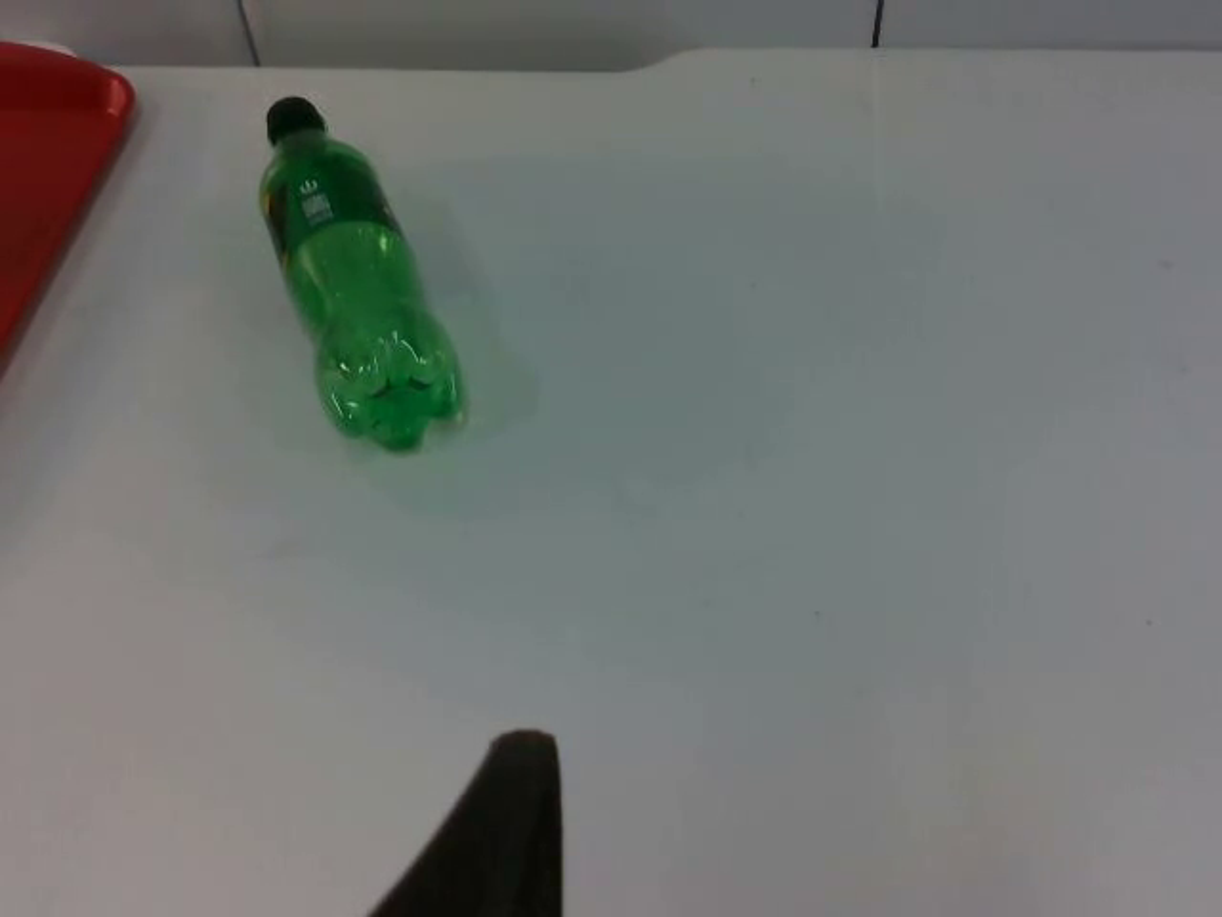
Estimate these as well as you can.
Input: What width must the gripper clear to close on the bottle near (388, 381)?
Output: about 5.8cm
